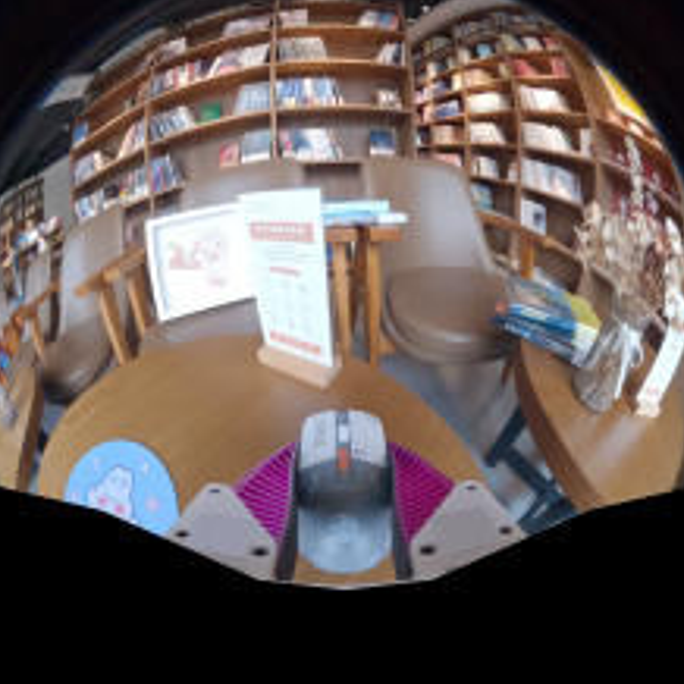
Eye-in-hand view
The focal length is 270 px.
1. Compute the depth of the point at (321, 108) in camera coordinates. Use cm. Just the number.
117.8
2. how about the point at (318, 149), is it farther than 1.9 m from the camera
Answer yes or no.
no
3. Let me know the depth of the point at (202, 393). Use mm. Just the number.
311
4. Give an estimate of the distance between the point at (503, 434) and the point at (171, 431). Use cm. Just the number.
74.7
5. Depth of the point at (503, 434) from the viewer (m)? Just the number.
0.623
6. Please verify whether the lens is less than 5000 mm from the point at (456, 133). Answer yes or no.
yes
